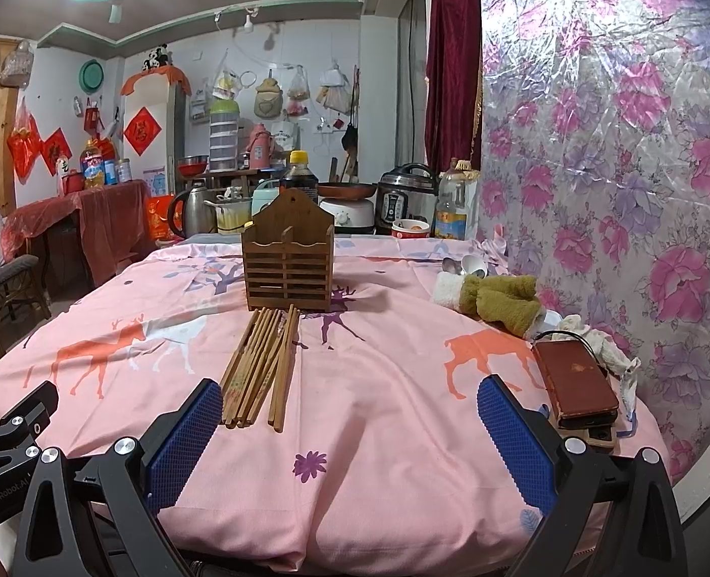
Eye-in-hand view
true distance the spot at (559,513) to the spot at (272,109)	2.86 meters
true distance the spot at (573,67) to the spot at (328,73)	2.43 meters
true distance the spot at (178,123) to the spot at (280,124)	0.96 meters
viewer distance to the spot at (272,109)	2.30 meters
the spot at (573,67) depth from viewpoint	0.36 meters
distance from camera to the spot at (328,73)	2.21 meters
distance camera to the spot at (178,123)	2.18 meters
